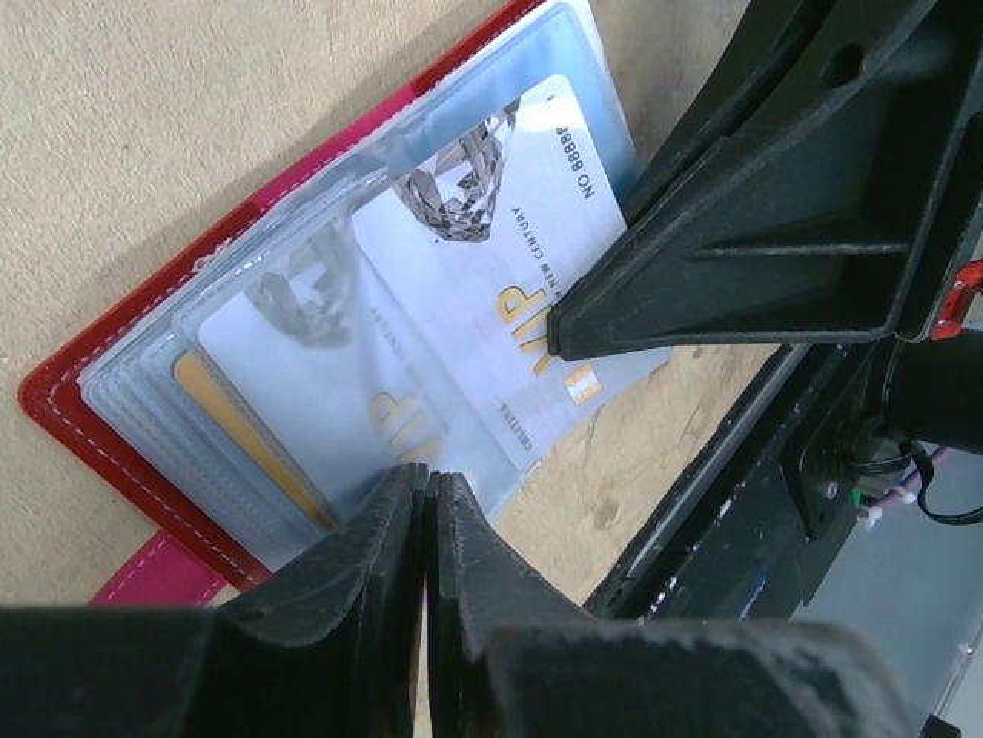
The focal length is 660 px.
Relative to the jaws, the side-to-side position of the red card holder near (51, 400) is 2.7 inches left.
